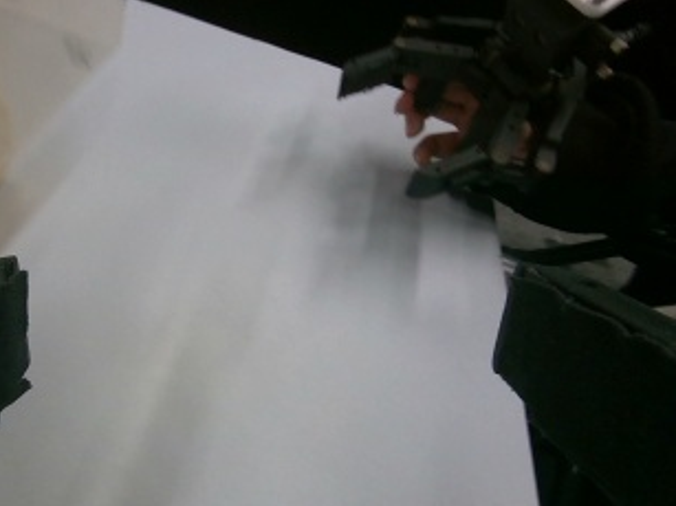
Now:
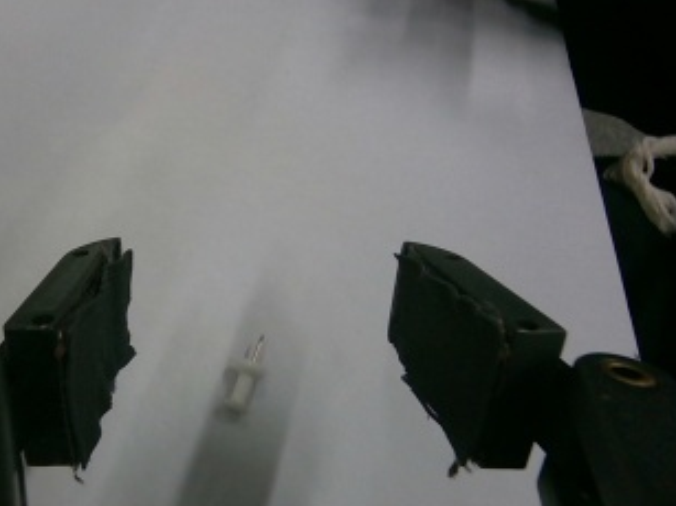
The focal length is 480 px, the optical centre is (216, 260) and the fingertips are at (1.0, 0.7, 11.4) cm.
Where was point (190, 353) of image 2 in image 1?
out of view
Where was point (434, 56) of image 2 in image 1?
[389, 260]
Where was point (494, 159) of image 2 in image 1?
[435, 360]
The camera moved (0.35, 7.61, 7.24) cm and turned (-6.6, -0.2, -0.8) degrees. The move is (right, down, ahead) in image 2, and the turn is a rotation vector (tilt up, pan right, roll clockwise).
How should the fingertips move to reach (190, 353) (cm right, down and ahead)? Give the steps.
Same point in image 1: out of view, so can't triangulate
Estimated depth ~ 13.9 cm
Right of the camera = (x - centre x) * depth / focal length = (190 - 216) * 13.9 / 480 = -0.8 cm
Down from the camera = (y - centre y) * depth / focal length = (353 - 260) * 13.9 / 480 = 2.7 cm
Offset = (right, down, depth) - fingertips = (-0.8, 2.7, 13.9) - (1.0, 0.7, 11.4) = (-1.8, 2.0, 2.5) cm
Would the fingertips close on that exact spot? no
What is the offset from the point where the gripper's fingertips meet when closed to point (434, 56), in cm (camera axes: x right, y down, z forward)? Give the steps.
Same point in image 1: (389, 260)
Lens distortion: small
Without the rotation = (389, 260) rotated by (6.6, 0.2, 0.8) degrees = (392, 207)
Shift in y = 207 - 56 = 151 px
Pixels from centre = 207 - 260 = -53 px
Depth = (focal length * move down - pixels from centre * move ahead) / shift = (480 * 7.61 - (-53) * 7.24) / 151 = (3652.8 - (-383.72)) / 151 = 4036.52 / 151 = 26.7 cm
Right of the camera ~ 12.3 cm
Down from the camera ~ -11.5 cm
Offset = (right, down, depth) - fingertips = (12.3, -11.5, 26.7) - (1.0, 0.7, 11.4) = (11.3, -12.2, 15.3) cm
Would the fingertips close on that exact spot? no
